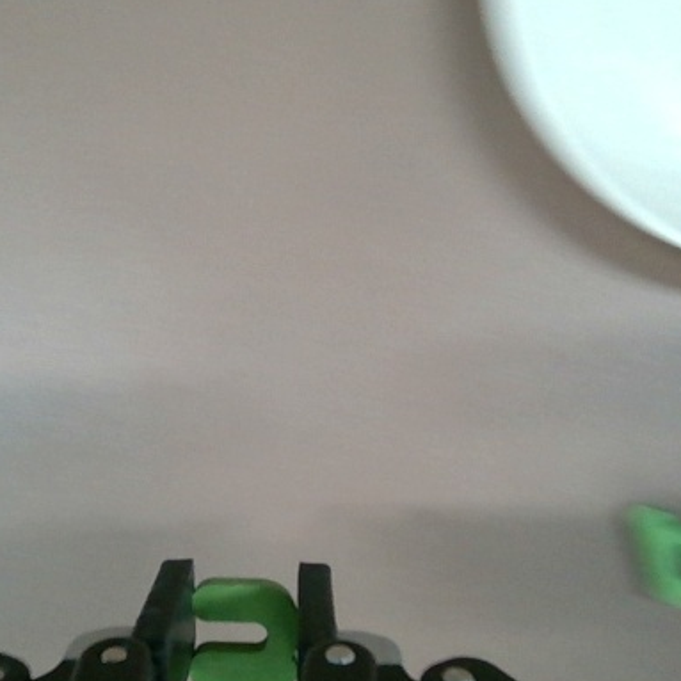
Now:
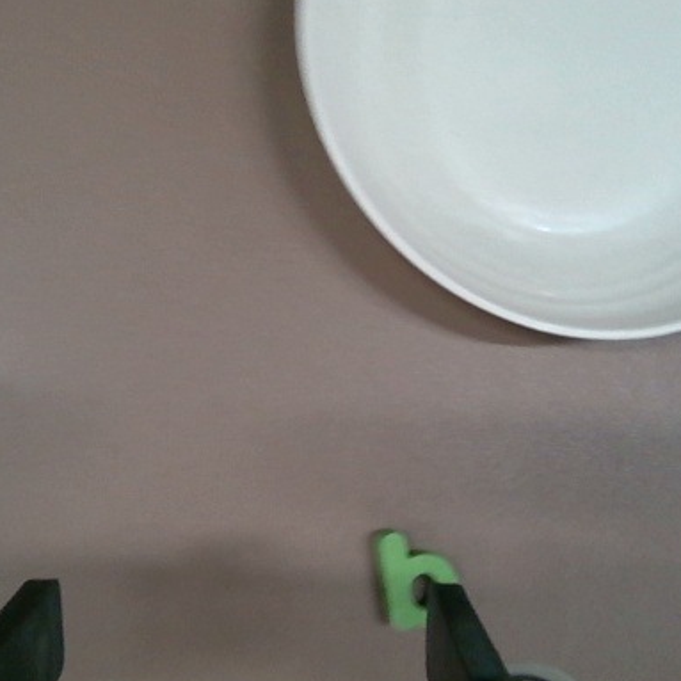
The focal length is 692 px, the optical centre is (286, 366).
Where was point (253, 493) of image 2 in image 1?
[491, 479]
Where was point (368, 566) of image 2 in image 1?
[620, 541]
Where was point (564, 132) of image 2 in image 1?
out of view
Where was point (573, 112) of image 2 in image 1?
out of view
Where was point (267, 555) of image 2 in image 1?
[513, 538]
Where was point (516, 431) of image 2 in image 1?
out of view
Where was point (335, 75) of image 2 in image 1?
[528, 43]
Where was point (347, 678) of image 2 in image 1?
[610, 654]
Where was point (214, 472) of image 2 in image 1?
[449, 461]
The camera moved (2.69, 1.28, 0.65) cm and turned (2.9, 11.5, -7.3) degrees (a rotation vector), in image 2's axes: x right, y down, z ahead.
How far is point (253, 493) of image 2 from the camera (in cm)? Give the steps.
In image 1: (491, 479)
Lens distortion: small
With the camera's turn undone = (491, 479) rotated by (-2.9, -11.5, 7.3) degrees = (331, 526)
Shift in x = 331 − 253 = 78 px
Pixels from centre = 331 − 286 = 45 px
Depth = (focal length × move right − pixels from centre × move ahead) / shift = (692 × 2.69 − 45 × 0.65) / 78 = (1861.48 − 29.25) / 78 = 1832.23 / 78 = 23.5 cm
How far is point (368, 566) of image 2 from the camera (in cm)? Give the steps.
In image 1: (620, 541)
Lens distortion: small
With the camera's turn undone = (620, 541) rotated by (-2.9, -11.5, 7.3) degrees = (441, 596)
Shift in x = 441 − 368 = 73 px
Pixels from centre = 441 − 286 = 155 px
Depth = (focal length × move right − pixels from centre × move ahead) / shift = (692 × 2.69 − 155 × 0.65) / 73 = (1861.48 − 100.75) / 73 = 1760.73 / 73 = 24.1 cm
